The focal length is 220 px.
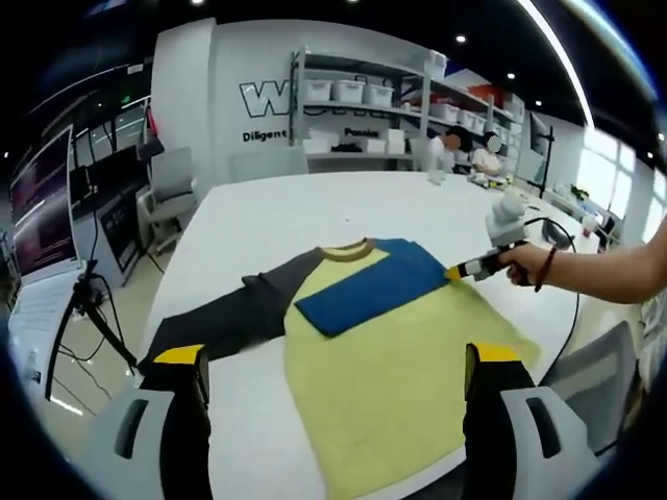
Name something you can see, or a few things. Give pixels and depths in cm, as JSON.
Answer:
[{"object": "white table", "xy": [271, 208], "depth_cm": 68.5}, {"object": "office chair", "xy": [172, 193], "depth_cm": 167.8}, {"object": "dark grey sleeve", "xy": [224, 318], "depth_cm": 30.4}, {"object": "brown collar", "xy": [346, 250], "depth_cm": 47.9}, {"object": "blue sleeve", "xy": [370, 286], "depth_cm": 37.9}, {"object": "shirt", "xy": [386, 354], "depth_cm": 26.7}]

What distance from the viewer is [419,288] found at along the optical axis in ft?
1.234

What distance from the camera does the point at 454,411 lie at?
0.184 m

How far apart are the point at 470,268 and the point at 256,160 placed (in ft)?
3.613

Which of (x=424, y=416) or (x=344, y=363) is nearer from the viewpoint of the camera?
(x=424, y=416)

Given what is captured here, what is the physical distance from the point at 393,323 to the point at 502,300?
0.248 metres

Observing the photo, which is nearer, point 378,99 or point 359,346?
point 359,346

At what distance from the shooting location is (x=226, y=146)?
2.135m

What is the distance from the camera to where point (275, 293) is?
36.1cm

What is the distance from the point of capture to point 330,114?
2416 mm

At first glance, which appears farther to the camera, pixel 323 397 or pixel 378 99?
pixel 378 99

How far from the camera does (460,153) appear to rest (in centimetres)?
285.3

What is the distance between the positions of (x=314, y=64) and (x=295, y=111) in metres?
0.643

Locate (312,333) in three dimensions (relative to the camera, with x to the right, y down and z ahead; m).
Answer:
(-0.037, 0.119, 0.295)

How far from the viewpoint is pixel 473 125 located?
2.563 meters

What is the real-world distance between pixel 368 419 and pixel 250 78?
9.549 feet

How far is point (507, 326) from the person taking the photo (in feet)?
0.943

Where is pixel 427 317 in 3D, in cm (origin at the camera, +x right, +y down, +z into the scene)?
(14.2, 10.8, 32.1)
